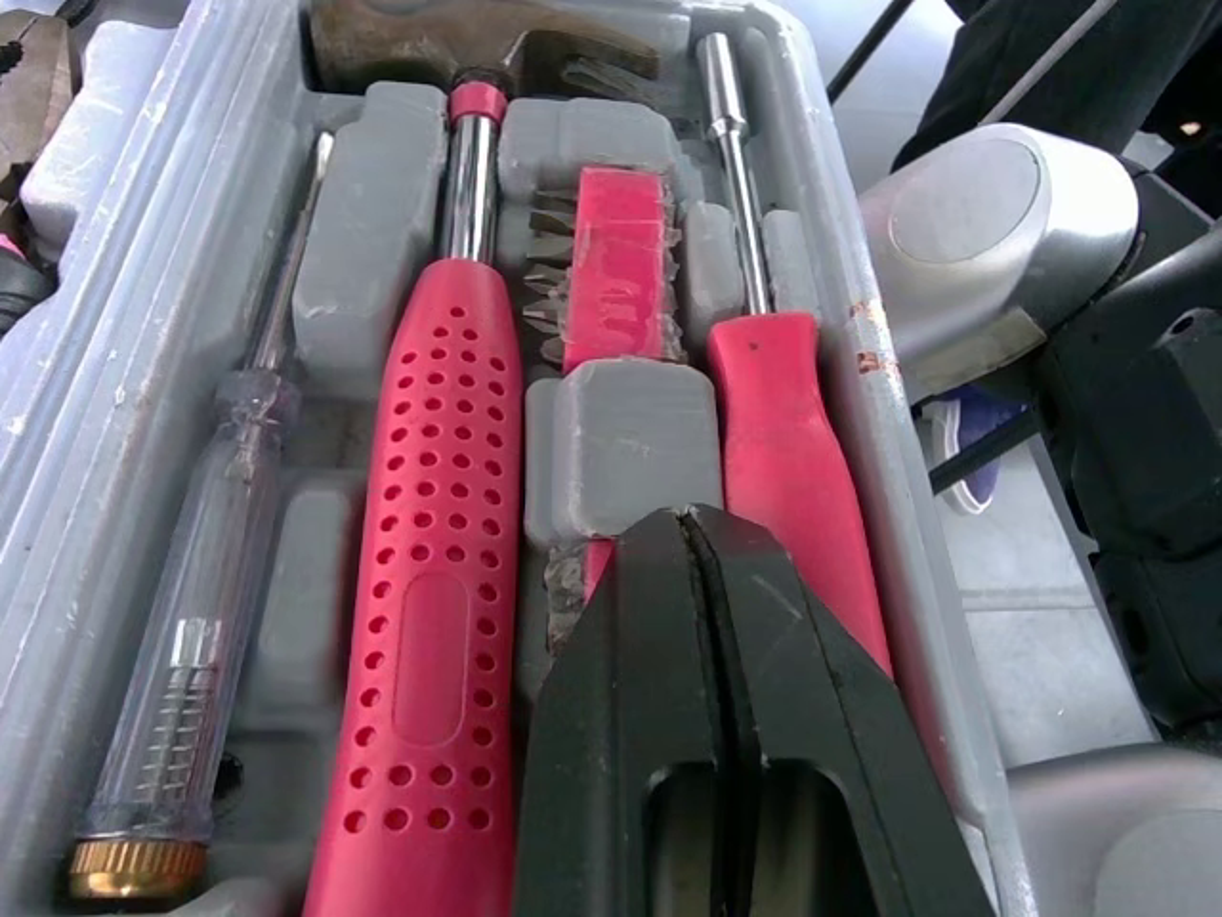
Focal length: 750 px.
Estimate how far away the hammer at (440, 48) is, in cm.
15.0
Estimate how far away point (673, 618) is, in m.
0.070
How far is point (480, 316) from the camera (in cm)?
11.2
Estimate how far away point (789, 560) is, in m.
0.080
